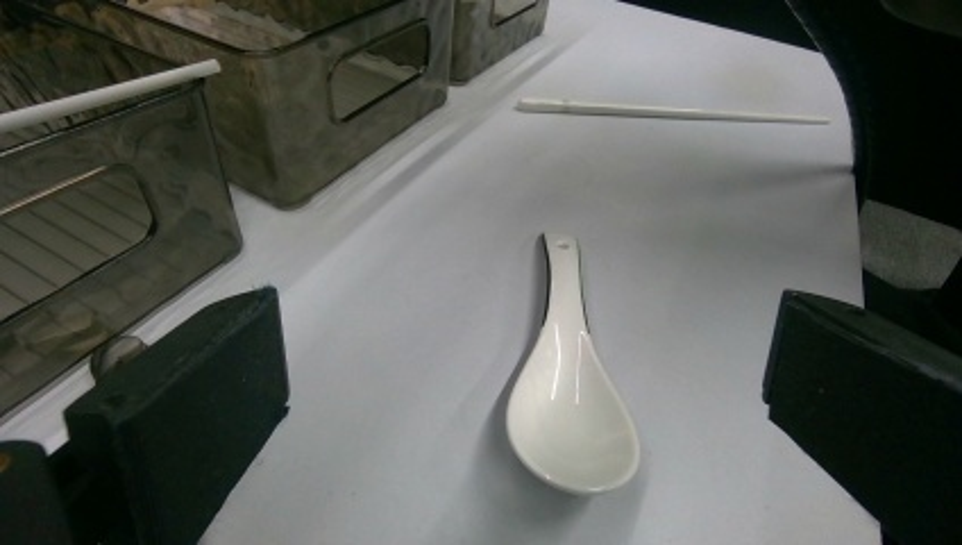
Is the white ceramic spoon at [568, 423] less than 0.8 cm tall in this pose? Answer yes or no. no
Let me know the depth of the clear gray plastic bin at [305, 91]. The clear gray plastic bin at [305, 91] has a depth from the camera of 21.1 cm.
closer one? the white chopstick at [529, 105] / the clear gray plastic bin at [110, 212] Between the white chopstick at [529, 105] and the clear gray plastic bin at [110, 212], the one more in the foreground is the clear gray plastic bin.
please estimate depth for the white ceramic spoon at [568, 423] The white ceramic spoon at [568, 423] lies at roughly 17.3 cm from the camera.
